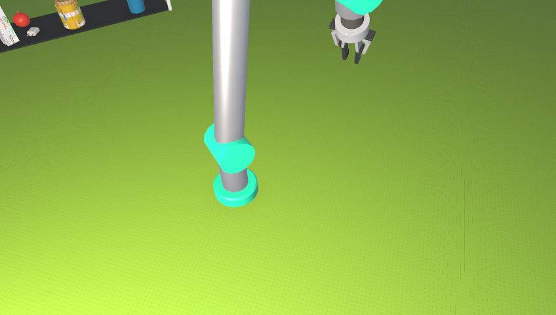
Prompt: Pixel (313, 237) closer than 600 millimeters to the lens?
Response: no

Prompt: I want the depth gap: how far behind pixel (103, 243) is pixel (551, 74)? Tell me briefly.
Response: By about 409 millimeters.

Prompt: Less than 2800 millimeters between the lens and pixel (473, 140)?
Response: yes

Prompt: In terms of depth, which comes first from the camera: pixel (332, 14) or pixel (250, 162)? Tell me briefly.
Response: Closer: pixel (250, 162)

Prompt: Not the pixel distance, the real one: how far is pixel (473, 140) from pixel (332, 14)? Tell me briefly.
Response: Best guess: 861 millimeters.

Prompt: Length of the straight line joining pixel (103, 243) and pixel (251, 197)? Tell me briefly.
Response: Estimated: 377 millimeters.

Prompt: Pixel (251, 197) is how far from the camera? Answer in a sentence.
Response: Pixel (251, 197) sits about 1038 millimeters away.

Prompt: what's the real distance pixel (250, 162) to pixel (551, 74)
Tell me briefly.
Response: Best guess: 1140 millimeters.

